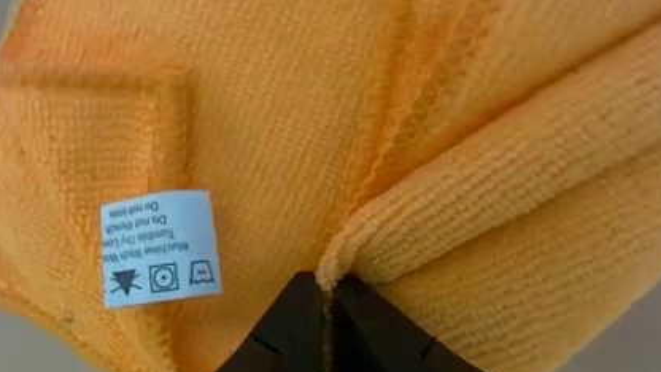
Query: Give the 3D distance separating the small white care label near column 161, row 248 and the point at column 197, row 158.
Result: about 21 mm
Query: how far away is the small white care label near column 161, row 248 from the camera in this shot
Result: about 104 mm
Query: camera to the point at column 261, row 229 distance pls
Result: about 107 mm
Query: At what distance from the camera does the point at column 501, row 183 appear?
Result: about 99 mm
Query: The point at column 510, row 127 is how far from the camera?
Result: about 100 mm
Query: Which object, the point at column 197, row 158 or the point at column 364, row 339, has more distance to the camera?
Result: the point at column 197, row 158
